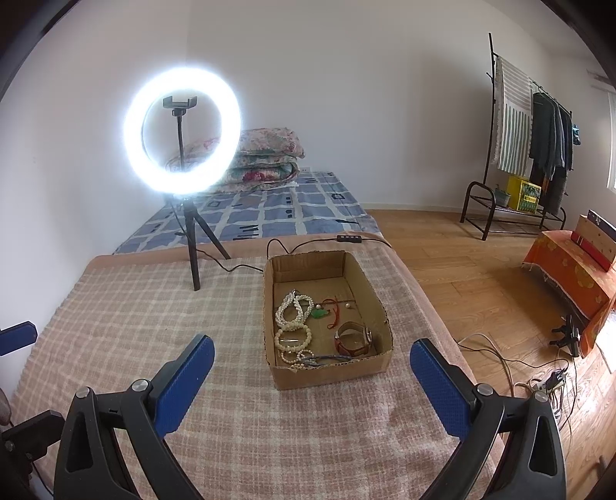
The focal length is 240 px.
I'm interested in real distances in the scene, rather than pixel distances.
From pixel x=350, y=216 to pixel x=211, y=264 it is 532 millimetres.
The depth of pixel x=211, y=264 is 566 millimetres.
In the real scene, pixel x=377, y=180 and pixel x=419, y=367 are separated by 1800 millimetres, point to point.
